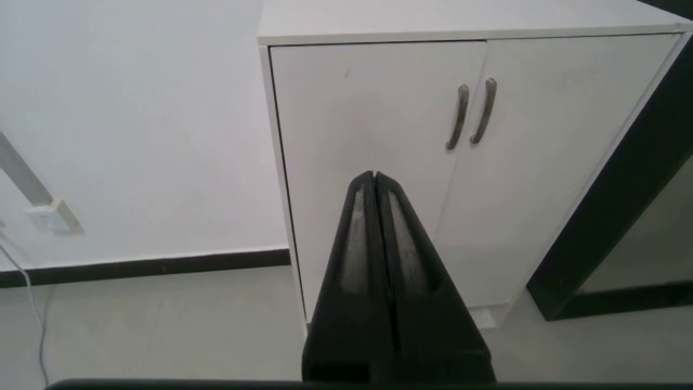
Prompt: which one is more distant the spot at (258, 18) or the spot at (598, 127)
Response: The spot at (258, 18).

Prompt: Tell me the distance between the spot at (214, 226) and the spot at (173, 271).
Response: 10 inches.

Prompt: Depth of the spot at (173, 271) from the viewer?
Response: 45 inches.

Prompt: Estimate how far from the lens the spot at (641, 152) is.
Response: 28 inches.

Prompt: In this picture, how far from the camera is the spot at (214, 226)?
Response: 41 inches.

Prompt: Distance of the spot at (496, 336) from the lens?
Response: 42 inches.

